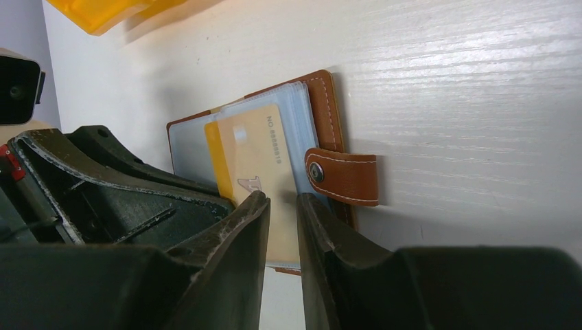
Checking: how far is the spot at [46, 232] from my camera right now (cm)? 15.9 centimeters.
Any idea how far the spot at [88, 227] is from the spot at [276, 47] (cm)? 14.5 centimeters.
Let me know the depth of the spot at [88, 227]. [cm] 16.4 centimeters.
From this vantage point, how far off is the spot at [300, 61] (cm)? 15.1 centimeters.
Quick one: the spot at [276, 47] or the spot at [145, 300], which is farther out from the camera? The spot at [276, 47].
